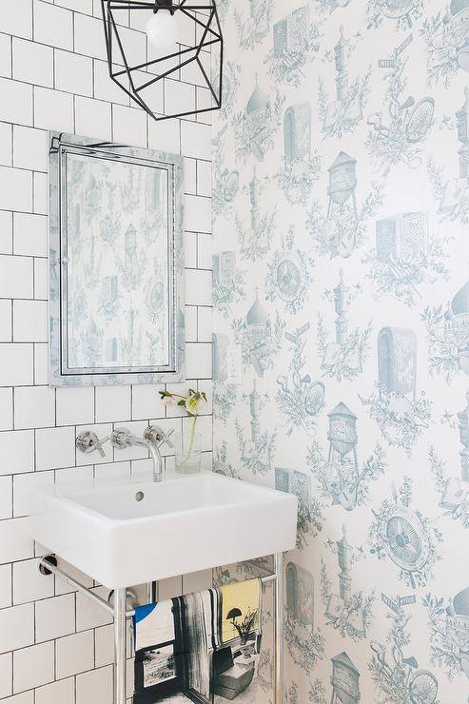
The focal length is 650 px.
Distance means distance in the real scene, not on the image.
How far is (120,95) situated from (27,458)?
1.21 metres

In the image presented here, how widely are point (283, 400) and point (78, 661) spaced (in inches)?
41.4

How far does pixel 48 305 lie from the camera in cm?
201

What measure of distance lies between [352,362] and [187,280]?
2.53 feet

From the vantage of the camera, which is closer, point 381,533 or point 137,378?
point 381,533

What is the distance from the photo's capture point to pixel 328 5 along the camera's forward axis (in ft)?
6.11

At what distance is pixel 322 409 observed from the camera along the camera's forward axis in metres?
1.90

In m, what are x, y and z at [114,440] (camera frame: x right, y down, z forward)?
(-0.39, 0.29, 2.11)

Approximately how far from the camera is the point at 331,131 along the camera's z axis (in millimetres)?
1855

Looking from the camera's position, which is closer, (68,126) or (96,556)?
(96,556)

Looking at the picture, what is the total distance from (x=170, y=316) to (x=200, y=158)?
590mm

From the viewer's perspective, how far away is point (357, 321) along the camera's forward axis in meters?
1.78

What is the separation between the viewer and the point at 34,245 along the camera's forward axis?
1985 millimetres

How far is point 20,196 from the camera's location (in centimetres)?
196

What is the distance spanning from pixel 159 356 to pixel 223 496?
1.71ft

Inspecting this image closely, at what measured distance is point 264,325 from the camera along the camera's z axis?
2.12 meters

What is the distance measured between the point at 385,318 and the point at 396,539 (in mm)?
572

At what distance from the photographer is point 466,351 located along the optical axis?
4.88 ft

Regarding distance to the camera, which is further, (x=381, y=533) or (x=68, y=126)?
(x=68, y=126)

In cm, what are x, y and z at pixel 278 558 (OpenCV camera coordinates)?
(13, 60, 189)

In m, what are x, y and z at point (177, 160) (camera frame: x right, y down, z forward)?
(-0.20, -0.67, 2.27)
